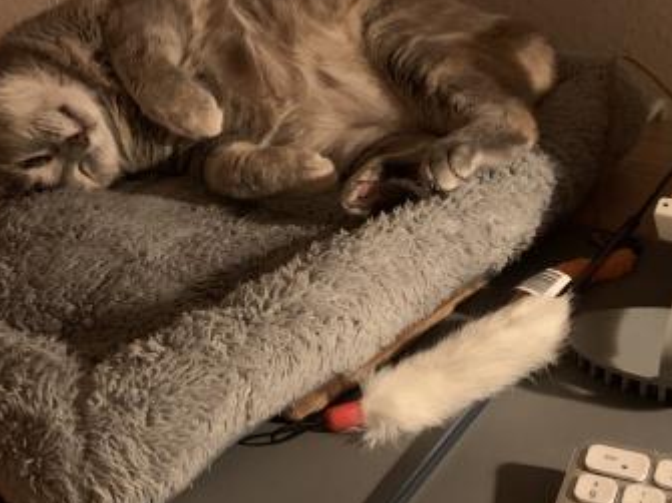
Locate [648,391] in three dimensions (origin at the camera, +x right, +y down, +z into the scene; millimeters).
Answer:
(219, 98, 697)

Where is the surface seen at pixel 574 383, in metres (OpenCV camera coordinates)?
(0.17, 0.10, 0.72)

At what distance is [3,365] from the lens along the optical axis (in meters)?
0.63

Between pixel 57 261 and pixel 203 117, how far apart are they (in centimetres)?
28

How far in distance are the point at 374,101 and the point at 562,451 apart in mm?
576

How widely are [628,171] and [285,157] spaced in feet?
1.25

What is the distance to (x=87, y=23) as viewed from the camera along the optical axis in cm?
118

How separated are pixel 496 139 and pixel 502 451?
1.16 ft

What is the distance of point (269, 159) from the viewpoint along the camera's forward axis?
1.01 meters

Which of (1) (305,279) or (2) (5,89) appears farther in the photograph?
(2) (5,89)

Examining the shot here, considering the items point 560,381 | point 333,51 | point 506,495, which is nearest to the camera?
point 506,495

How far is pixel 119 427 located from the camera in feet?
1.93

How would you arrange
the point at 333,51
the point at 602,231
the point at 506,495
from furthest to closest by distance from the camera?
the point at 333,51
the point at 602,231
the point at 506,495

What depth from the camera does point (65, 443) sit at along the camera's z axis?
583mm

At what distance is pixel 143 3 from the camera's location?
1.15 meters

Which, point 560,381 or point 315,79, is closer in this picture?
point 560,381

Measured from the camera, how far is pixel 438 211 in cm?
82

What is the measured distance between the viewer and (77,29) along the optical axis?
118 cm

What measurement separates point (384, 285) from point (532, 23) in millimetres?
586

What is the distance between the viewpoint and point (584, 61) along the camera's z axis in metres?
1.08

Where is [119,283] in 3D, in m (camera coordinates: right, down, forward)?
(-0.18, 0.03, 0.83)

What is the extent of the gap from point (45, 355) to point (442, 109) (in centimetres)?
55
